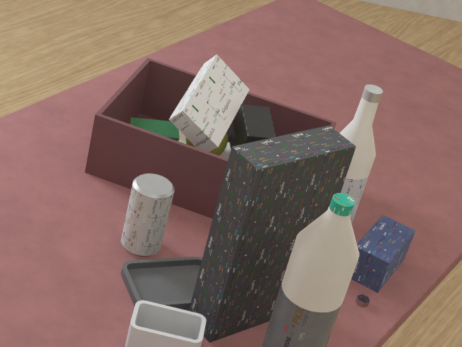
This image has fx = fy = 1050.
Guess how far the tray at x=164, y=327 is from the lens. ~1.54 meters.
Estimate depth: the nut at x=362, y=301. ~1.71 meters.
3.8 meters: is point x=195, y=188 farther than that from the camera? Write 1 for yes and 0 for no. 0
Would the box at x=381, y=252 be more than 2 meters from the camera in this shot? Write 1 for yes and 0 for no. 0
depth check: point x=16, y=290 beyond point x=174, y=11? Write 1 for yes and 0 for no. 0
